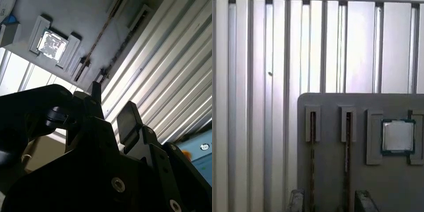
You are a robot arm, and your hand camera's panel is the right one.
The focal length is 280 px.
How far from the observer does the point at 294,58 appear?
1.000 ft

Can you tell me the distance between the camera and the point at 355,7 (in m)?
0.31

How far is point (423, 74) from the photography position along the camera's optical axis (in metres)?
0.31

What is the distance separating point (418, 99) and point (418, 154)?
0.193ft

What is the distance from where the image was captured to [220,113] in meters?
0.30

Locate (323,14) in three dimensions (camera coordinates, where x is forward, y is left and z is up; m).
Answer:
(0.306, -0.005, 0.098)

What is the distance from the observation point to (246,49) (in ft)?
0.99

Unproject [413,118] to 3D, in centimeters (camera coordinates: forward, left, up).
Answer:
(29.4, -9.9, -1.3)

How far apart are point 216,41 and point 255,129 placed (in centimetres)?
10.4

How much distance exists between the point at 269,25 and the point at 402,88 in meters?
0.16

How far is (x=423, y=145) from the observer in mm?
292

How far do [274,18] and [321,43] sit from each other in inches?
2.25

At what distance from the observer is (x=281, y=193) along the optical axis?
30.5 cm

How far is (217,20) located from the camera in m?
0.30

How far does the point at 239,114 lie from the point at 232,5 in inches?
4.65

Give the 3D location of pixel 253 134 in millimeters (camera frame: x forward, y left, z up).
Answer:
(303, 71, -31)

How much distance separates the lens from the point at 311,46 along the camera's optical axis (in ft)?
1.00

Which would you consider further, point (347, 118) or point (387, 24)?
point (387, 24)

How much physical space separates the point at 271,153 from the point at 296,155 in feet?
0.09
